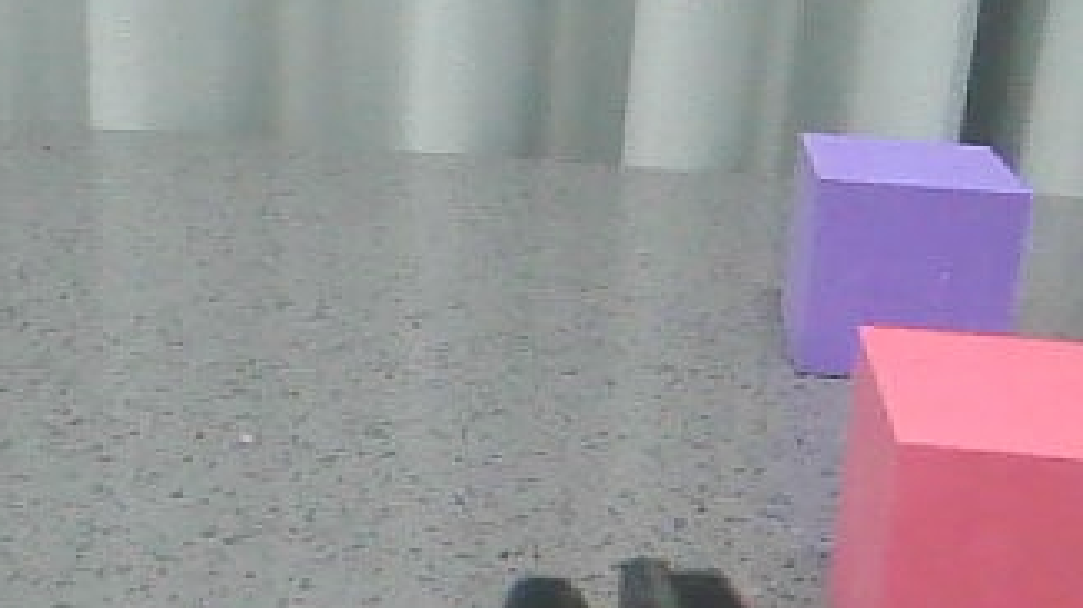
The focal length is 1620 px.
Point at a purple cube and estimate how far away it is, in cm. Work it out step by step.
Position in the image: (908, 227)
Edge pixels: (790, 251), (1019, 267)
Apparent size = √((1019 - 790)² + (267 - 251)²) = 230 px
True size ≈ 6.5 cm
Distance = focal length · true size / apparent size = 1620 · 6.5 / 230 = 45.8 cm
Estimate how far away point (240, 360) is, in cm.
45.9
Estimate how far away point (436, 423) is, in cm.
42.5
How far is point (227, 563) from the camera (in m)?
0.346
